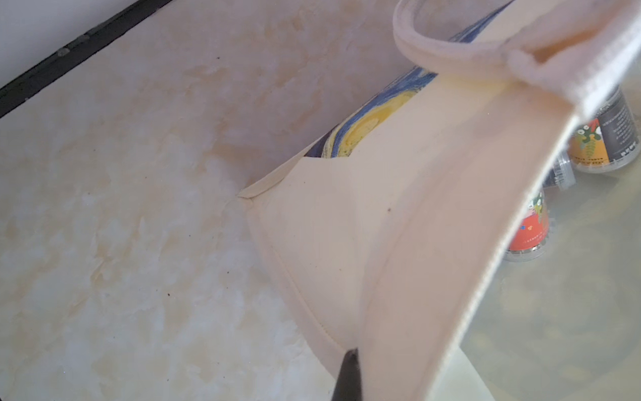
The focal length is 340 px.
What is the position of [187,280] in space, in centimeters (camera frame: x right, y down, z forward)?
(-13.9, 7.9, 39.4)

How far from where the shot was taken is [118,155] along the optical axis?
414mm

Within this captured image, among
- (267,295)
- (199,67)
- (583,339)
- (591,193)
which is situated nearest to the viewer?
(583,339)

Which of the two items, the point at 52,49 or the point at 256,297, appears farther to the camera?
the point at 52,49

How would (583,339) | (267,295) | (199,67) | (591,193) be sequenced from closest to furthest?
1. (583,339)
2. (591,193)
3. (267,295)
4. (199,67)

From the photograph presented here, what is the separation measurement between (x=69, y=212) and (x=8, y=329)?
0.119 m

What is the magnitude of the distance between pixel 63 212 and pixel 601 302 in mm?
530

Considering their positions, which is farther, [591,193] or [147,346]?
[147,346]

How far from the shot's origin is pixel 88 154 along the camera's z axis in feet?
1.364

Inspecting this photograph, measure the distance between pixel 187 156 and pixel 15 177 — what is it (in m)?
0.179

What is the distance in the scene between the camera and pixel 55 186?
0.413m

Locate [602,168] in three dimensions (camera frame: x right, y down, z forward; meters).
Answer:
(0.260, -0.027, 0.278)

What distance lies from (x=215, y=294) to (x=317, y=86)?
0.819 feet

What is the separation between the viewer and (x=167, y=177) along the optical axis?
40.8 cm

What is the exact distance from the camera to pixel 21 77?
441 mm

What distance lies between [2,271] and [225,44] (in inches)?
12.78

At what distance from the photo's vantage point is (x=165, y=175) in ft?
1.342

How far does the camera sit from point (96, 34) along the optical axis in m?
0.444

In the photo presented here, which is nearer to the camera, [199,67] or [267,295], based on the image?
[267,295]

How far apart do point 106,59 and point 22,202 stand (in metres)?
0.171

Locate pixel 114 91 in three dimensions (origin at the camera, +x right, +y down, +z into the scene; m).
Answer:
(-0.235, -0.120, 0.424)

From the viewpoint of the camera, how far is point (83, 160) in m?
0.415

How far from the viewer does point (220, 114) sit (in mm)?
414
